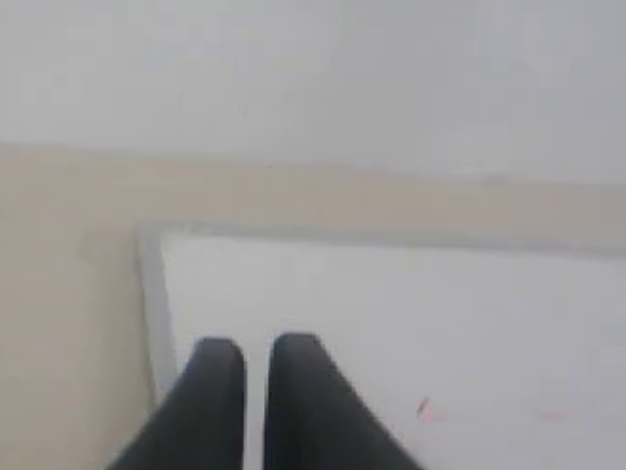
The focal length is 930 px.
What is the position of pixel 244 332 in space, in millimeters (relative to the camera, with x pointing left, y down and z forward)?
(39, 55, 534)

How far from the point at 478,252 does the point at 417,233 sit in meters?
0.044

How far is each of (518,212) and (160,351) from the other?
341 mm

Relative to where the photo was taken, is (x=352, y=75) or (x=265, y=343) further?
(x=352, y=75)

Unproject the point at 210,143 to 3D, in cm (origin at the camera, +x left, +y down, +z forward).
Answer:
(7.8, -7.0, 70.8)

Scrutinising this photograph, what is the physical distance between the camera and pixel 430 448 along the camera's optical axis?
48.4 centimetres

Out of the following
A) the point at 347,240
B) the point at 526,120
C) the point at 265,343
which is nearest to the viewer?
the point at 265,343

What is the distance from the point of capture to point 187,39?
2.161ft

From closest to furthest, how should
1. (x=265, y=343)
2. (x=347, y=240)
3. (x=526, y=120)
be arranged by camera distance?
1. (x=265, y=343)
2. (x=347, y=240)
3. (x=526, y=120)

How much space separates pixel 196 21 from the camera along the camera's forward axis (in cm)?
65.3

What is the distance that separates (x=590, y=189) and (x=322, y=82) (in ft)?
0.822

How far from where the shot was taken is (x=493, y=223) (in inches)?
27.71

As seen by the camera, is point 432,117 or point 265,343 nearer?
point 265,343

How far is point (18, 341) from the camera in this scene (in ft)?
1.601

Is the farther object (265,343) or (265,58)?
(265,58)

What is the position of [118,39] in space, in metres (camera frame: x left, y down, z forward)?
(0.137, -0.138, 0.648)

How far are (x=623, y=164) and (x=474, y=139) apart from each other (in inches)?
5.35

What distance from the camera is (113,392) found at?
1.539 ft

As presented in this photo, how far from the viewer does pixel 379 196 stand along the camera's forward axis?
709mm

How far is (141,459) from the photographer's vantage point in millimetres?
88

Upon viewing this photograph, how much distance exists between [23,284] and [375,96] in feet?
1.026

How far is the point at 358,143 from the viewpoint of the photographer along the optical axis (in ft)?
2.412

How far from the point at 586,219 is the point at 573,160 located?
6.8 cm
